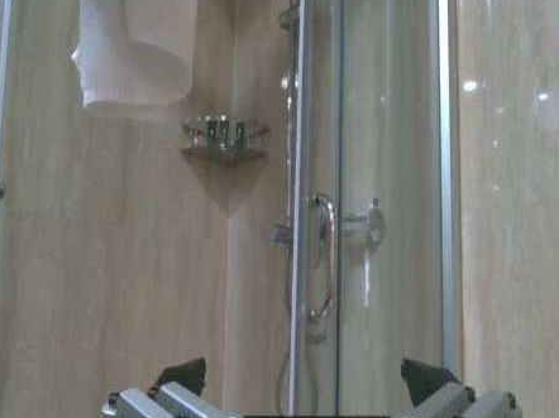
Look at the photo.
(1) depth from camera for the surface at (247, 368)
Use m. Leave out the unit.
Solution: 1.345
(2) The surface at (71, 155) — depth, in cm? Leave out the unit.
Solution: 121.6
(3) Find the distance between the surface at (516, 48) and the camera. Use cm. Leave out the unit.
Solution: 86.4
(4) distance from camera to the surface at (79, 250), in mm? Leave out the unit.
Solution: 1204
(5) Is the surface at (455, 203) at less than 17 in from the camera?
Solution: No
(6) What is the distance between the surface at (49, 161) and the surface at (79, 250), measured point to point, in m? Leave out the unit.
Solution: 0.205
